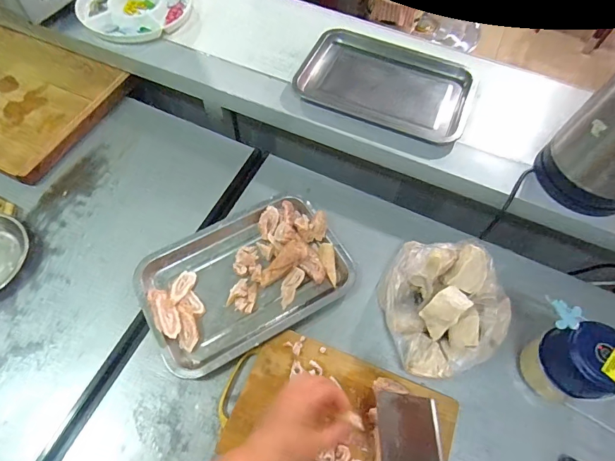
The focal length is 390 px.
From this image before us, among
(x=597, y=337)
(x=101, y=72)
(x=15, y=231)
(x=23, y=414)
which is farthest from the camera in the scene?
(x=101, y=72)

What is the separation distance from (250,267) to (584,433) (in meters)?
0.514

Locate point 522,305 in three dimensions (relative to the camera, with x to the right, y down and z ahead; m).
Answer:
(0.349, 0.122, 0.638)

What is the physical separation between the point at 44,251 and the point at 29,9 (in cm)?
45.5

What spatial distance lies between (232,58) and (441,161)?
439 millimetres

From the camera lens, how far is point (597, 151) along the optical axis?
1.874 feet

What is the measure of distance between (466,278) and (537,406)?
19.7 cm

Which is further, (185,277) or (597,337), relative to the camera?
(185,277)

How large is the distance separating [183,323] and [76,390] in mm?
166

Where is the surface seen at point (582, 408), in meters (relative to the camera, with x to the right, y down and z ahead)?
(0.380, 0.245, 0.543)

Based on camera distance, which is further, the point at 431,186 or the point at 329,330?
the point at 431,186

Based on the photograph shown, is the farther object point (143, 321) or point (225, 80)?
point (225, 80)

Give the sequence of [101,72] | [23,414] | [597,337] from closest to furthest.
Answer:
[597,337] < [23,414] < [101,72]

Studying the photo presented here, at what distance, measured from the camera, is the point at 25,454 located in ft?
1.662

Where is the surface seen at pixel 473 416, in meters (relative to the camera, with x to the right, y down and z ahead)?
(0.225, 0.253, 0.533)

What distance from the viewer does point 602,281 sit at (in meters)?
0.696

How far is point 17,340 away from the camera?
567mm

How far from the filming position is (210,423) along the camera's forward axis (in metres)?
0.522

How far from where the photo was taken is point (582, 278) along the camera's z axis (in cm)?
71.7

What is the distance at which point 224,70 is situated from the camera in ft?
2.461

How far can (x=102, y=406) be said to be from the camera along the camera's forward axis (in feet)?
1.736

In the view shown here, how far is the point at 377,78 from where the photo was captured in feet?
2.523

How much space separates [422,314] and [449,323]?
38mm
